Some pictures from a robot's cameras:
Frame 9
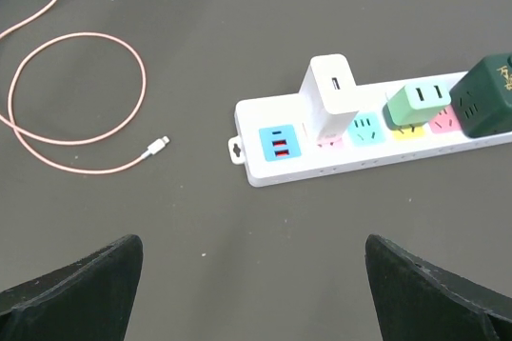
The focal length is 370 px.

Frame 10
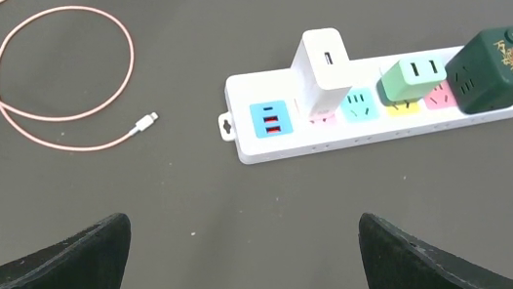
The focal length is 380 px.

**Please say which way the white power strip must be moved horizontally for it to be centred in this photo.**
left

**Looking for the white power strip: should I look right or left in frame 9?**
right

